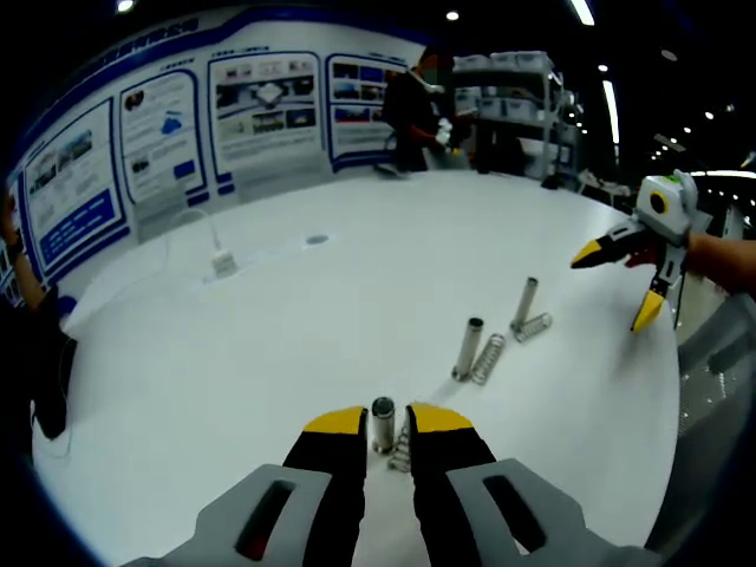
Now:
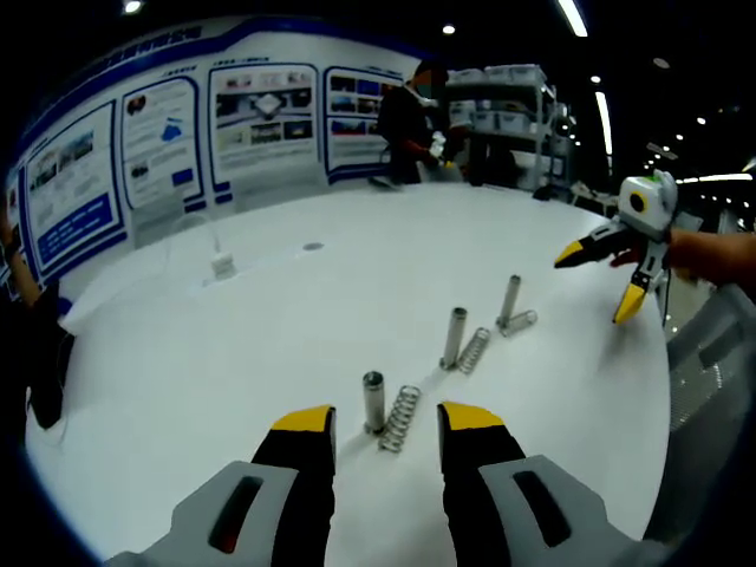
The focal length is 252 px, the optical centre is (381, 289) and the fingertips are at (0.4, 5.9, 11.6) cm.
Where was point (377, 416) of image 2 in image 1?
[386, 435]
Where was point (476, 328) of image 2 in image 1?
[490, 335]
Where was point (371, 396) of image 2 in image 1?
[380, 420]
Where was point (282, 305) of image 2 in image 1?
[286, 305]
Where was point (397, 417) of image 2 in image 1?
[407, 435]
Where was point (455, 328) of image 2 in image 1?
[470, 340]
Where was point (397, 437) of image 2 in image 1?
[406, 454]
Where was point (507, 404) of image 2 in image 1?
[518, 416]
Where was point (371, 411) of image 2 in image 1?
[380, 431]
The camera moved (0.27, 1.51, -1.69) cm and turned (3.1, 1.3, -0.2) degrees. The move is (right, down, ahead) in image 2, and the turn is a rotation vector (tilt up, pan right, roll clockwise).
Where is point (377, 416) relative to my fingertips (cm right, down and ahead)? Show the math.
In image 1: (386, 435)
Lens distortion: too large to triangulate
Estimated depth: about 14.0 cm
Right of the camera: about -0.3 cm
Down from the camera: about 7.8 cm
Offset = (right, down, depth) - fingertips = (-0.3, 7.8, 14.0) - (0.4, 5.9, 11.6) = (-0.7, 1.9, 2.4) cm
Is that point where the fingertips would close? no
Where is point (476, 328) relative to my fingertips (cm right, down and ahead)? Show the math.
In image 1: (490, 335)
Lens distortion: small
With the camera's turn undone = (490, 335) rotated by (-3.1, -1.3, 0.2) degrees = (484, 349)
Parallax in y = 349 - 328 = 21 px
Pixels from centre = 349 - 289 = 60 px
Depth = (focal length * move down - pixels from centre * move ahead) / parallax = (252 * 1.51 - 60 * (-1.69)) / 21 = (380.52 - (-101.4)) / 21 = 481.92 / 21 = 22.9 cm
Right of the camera: about 9.2 cm
Down from the camera: about 3.8 cm
Offset = (right, down, depth) - fingertips = (9.2, 3.8, 22.9) - (0.4, 5.9, 11.6) = (8.8, -2.1, 11.3) cm
Is that point where the fingertips would close? no
